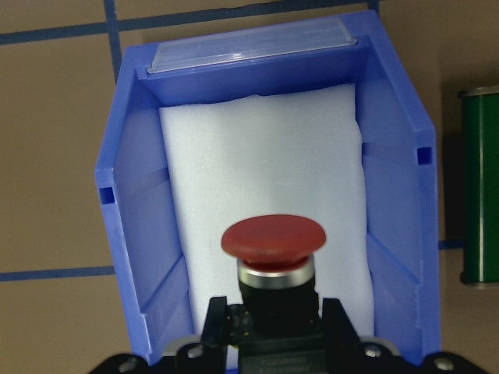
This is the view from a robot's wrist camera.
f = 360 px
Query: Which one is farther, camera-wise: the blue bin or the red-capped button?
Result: The blue bin
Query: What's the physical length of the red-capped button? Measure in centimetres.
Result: 4.1 centimeters
